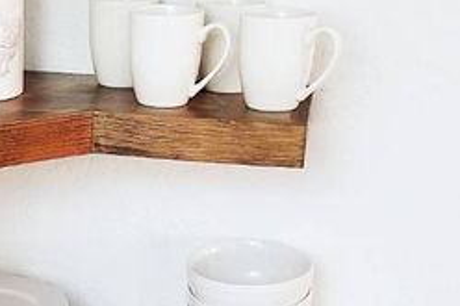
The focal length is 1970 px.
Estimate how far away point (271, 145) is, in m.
2.165
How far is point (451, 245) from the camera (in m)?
2.344
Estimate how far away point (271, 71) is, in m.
2.192
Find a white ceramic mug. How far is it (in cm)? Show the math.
Position in the image: (282, 56)
Edge pixels: (269, 110), (293, 10)
Span in the image = √((293 - 269)² + (110 - 10)²) = 103 px
Actual span ≈ 11.5 cm
Distance = focal length × actual span / span in the image = 1970 × 11.5 / 103 = 220.0 cm
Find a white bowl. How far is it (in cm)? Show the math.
Position in the image: (251, 275)
Edge pixels: (190, 273), (312, 275)
Span in the image = √((312 - 190)² + (275 - 273)²) = 122 px
Actual span ≈ 14.8 cm
Distance = focal length × actual span / span in the image = 1970 × 14.8 / 122 = 239.0 cm
